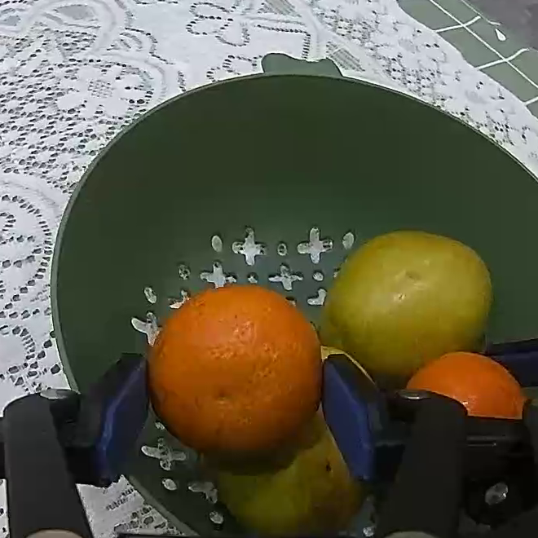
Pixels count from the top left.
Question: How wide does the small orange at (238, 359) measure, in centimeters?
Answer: 4.2

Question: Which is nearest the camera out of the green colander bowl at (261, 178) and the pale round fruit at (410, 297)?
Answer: pale round fruit

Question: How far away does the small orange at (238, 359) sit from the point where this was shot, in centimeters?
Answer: 13.7

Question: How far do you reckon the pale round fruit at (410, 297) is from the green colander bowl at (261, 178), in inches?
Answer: 3.4

